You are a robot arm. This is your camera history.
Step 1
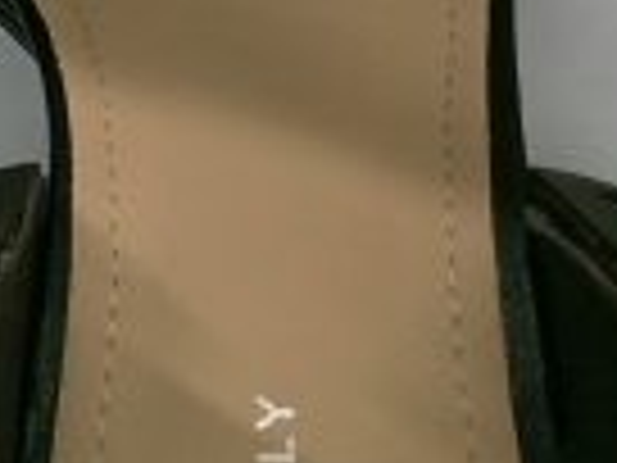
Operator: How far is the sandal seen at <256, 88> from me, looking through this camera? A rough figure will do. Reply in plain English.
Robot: Somewhere near 9 cm.
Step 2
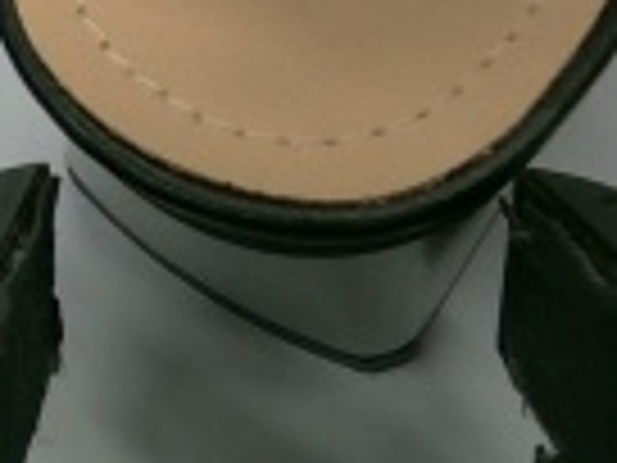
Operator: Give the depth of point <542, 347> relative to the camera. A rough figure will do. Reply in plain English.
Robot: 9 cm.
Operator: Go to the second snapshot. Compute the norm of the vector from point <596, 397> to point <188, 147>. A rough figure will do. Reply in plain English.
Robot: 4 cm
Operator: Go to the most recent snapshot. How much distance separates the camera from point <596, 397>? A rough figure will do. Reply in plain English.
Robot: 8 cm.
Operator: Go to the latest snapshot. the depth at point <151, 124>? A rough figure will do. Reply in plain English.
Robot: Around 8 cm.
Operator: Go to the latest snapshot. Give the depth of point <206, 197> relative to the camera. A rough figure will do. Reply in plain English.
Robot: About 8 cm from the camera.
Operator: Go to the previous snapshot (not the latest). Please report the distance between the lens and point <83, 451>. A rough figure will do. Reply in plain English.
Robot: Close to 8 cm.
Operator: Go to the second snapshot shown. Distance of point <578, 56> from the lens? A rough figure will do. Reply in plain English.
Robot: Roughly 9 cm from the viewpoint.
